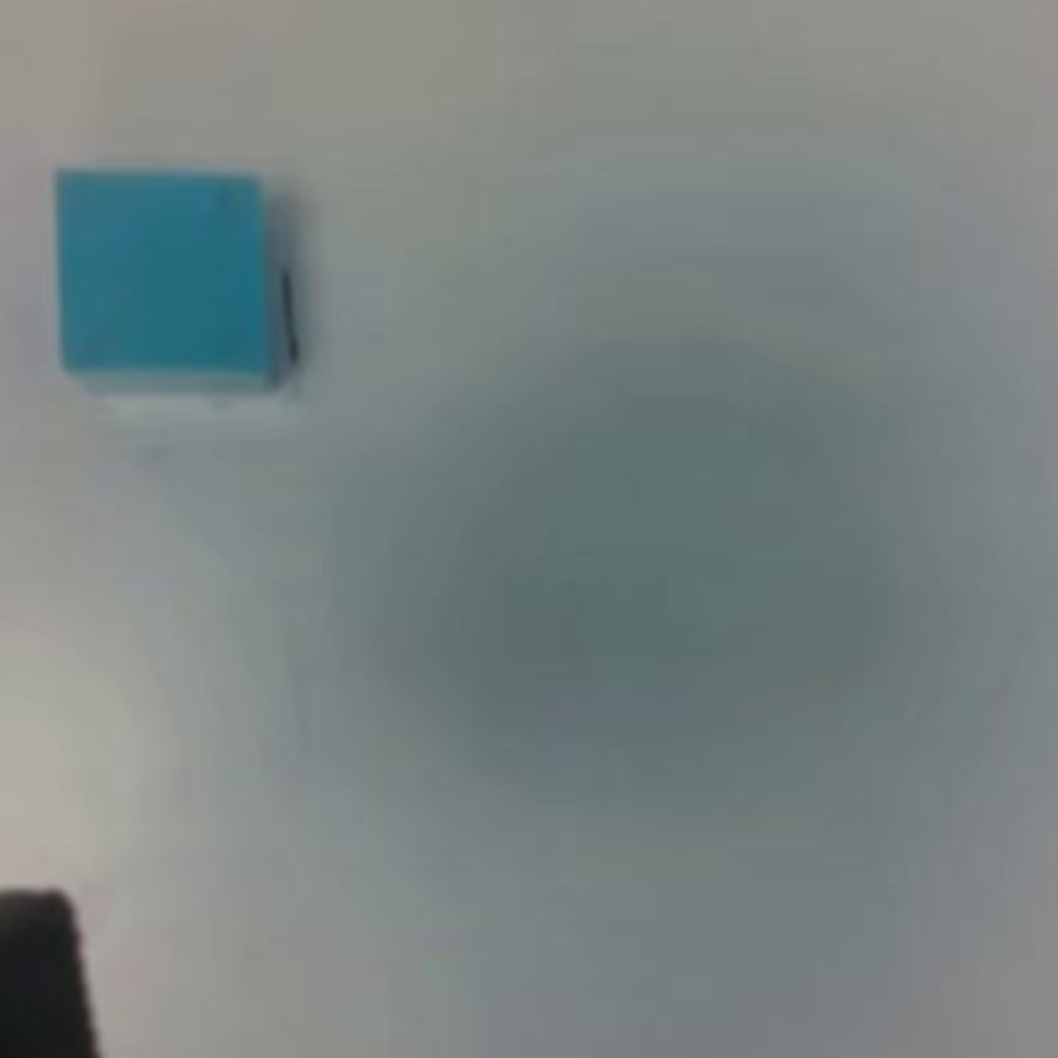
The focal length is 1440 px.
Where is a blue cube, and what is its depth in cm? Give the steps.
Position in the image: (164, 274)
Endpoints: (176, 171), (176, 392)
Size in the image = 392 - 171 = 221 px
True size ~ 4.5 cm
Depth = focal length * true size / size in the image = 1440 * 4.5 / 221 = 29.3 cm
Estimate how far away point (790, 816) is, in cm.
35.0
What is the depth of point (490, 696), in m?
0.341
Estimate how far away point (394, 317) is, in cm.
34.4
